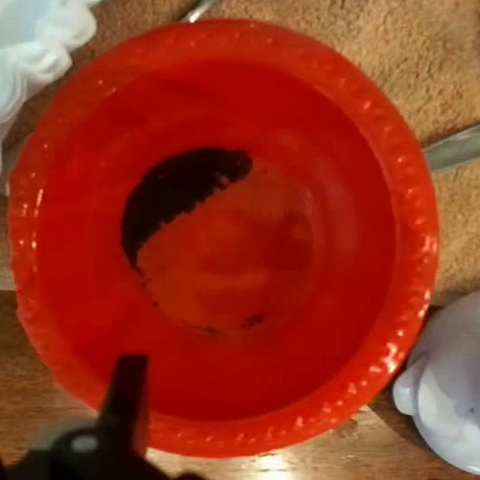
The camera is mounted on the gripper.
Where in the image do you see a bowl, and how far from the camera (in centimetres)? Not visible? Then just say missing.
(x=222, y=359), 26.7 centimeters

